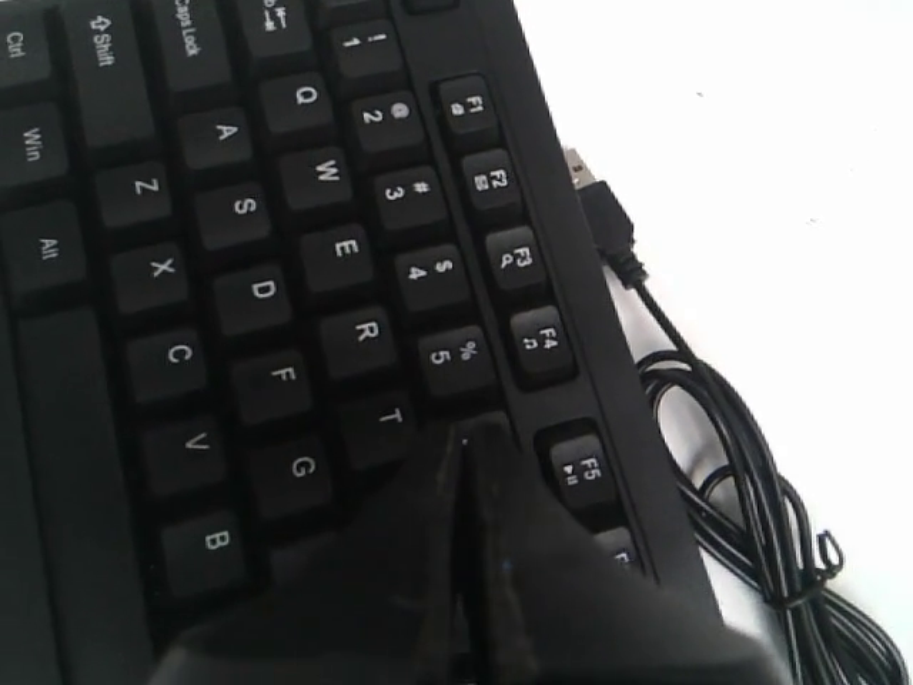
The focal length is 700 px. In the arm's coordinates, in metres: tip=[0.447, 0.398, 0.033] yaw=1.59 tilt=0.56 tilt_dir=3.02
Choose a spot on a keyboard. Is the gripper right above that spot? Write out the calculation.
Keyboard: at (296, 243)
Going straight down, the gripper lands at: (450, 503)
Offset right in the image ≈ -0.034 m
Offset up in the image ≈ 0.054 m
Image right, in the arm's axes = (cos(yaw), sin(yaw)) = (cos(1.59), sin(1.59)) = (-0.019, 1.000)
Image up, in the arm's axes = (-sin(yaw), cos(yaw)) = (-1.000, -0.019)
Move = offset right * image right + offset up * image up = -0.034 * (-0.019, 1.000) + 0.054 * (-1.000, -0.019) = (-0.053, -0.035) m
Target = tip + move = (0.447, 0.398) + (-0.053, -0.035) = (0.394, 0.363) m
Length of the move = sqrt((-0.053)^2 + (-0.035)^2) = 0.064 m
Lined up (within 0.02 m)? 0.064 >= 0.02, so no
